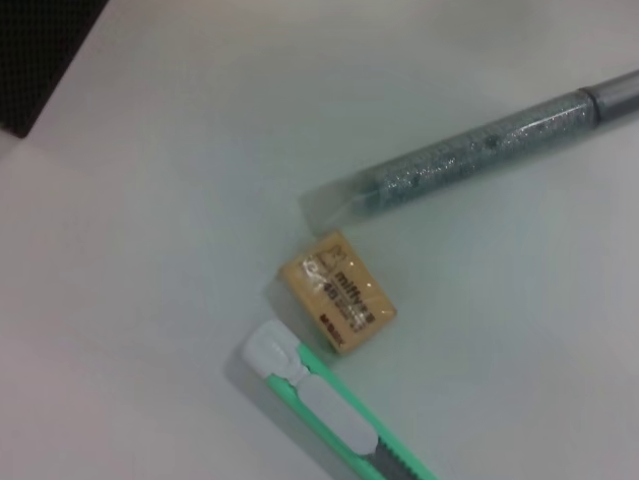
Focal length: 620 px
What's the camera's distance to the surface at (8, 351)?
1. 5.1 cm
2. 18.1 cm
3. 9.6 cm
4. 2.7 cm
2. 18.1 cm
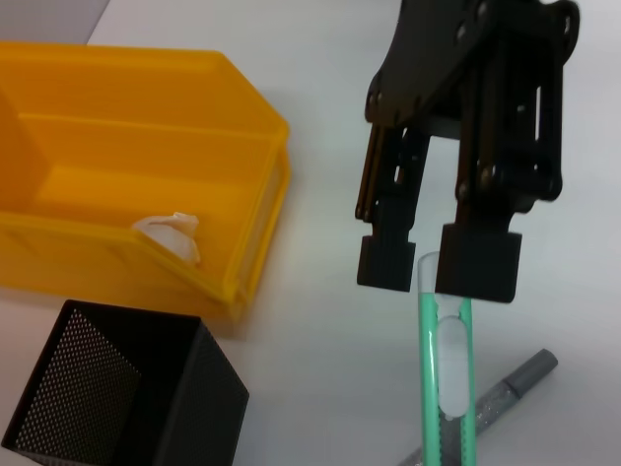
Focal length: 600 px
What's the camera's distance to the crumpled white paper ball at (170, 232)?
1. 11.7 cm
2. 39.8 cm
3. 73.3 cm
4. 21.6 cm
2. 39.8 cm
